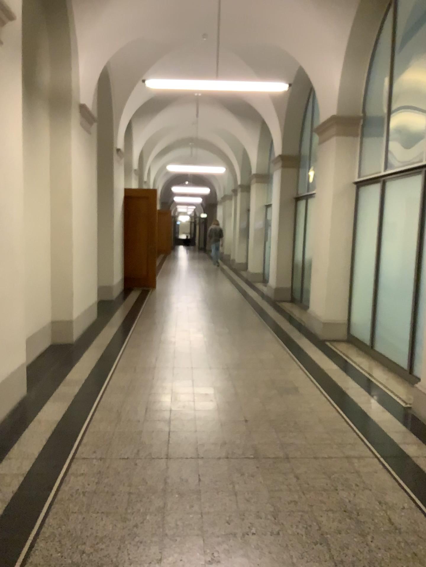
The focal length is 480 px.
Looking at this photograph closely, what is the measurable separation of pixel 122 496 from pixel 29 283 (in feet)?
8.09

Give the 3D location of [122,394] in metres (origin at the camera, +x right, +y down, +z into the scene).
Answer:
(-0.81, 1.00, 4.22)

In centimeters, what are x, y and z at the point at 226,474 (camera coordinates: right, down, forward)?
(8, 118, 294)

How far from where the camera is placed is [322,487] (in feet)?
9.26

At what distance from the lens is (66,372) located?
4.72 meters

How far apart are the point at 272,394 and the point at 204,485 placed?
166cm

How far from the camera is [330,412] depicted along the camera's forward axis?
396 cm

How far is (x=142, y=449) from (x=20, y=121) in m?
2.65

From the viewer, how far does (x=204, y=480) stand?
9.36 ft

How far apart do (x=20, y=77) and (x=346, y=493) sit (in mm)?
3750

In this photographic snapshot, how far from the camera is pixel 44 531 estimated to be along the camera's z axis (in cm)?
234

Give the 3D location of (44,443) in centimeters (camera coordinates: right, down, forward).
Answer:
(-116, 111, 327)

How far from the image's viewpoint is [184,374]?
4820mm

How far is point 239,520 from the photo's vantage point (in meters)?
2.49

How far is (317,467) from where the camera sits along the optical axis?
10.0 feet

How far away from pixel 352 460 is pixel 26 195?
154 inches

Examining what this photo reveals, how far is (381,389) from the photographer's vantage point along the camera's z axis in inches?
179
